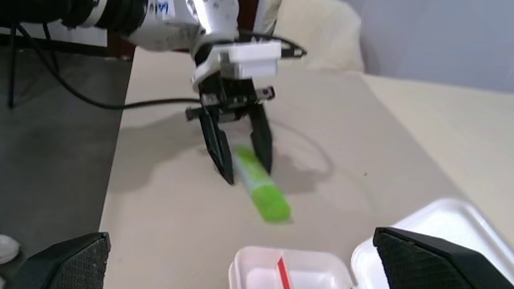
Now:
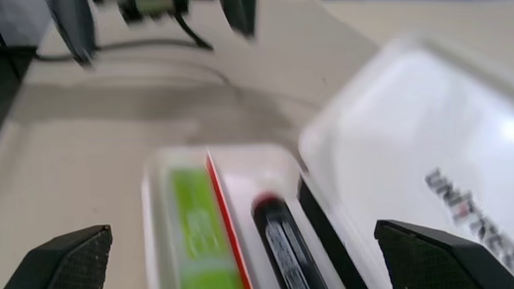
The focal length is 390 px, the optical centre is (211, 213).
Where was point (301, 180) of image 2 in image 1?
[352, 288]
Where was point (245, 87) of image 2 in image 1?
[303, 176]
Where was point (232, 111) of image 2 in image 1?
[293, 201]
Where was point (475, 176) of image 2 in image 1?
out of view
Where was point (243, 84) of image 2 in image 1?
[301, 172]
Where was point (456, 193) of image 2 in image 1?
out of view
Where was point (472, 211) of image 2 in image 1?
out of view
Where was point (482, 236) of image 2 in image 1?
out of view
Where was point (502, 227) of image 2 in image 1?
out of view
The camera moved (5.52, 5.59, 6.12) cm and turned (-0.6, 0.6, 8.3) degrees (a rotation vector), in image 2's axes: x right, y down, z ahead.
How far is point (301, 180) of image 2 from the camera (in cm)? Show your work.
In image 1: (352, 288)
Lens distortion: small
With the camera's turn undone = (352, 288) rotated by (0.6, -0.6, -8.3) degrees = (356, 263)
Shift in y = 263 - 180 = 83 px
Pixels from centre = 263 - 213 = 50 px
Depth = (focal length * move down - pixels from centre * move ahead) / shift = (390 * 5.59 - 50 * 6.12) / 83 = (2180.1 - 306) / 83 = 1874.1 / 83 = 22.6 cm
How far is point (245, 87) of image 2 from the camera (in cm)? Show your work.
In image 1: (303, 176)
Lens distortion: small
With the camera's turn undone = (303, 176) rotated by (0.6, -0.6, -8.3) degrees = (292, 159)
Shift in y = 159 - 87 = 72 px
Pixels from centre = 159 - 213 = -54 px
Depth = (focal length * move down - pixels from centre * move ahead) / shift = (390 * 5.59 - (-54) * 6.12) / 72 = (2180.1 - (-330.48)) / 72 = 2510.58 / 72 = 34.9 cm
